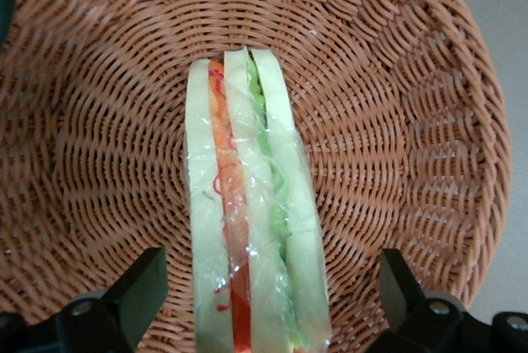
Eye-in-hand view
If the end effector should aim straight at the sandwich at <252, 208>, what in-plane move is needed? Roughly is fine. Left: 1 centimeter, up: 3 centimeters
